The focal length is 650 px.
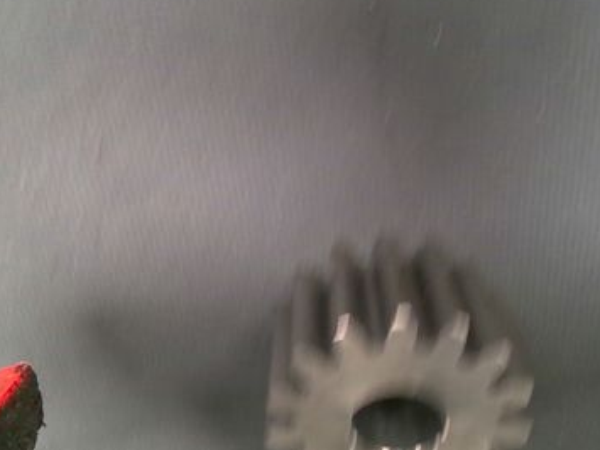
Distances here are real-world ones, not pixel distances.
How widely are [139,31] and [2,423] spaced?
59 millimetres

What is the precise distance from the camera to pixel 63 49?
0.10 metres

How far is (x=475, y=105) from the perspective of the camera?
105 mm

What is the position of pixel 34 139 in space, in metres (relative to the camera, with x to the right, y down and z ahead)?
(-0.044, -0.014, 0.106)

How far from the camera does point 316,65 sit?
0.333 ft

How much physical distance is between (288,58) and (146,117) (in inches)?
0.98

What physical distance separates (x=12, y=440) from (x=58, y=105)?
51 mm

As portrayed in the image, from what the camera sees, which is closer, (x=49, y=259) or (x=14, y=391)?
(x=14, y=391)

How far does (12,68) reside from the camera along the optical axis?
10.1cm

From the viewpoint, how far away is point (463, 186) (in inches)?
4.42

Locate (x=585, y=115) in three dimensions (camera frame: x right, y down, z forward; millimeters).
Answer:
(47, -18, 106)

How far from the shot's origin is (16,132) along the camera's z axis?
0.347ft

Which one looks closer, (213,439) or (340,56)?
(340,56)

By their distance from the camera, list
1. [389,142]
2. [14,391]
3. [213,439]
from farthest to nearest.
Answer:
[213,439] > [389,142] > [14,391]

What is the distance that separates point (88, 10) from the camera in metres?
0.10

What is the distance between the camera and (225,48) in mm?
100

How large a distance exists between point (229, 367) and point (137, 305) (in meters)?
0.02
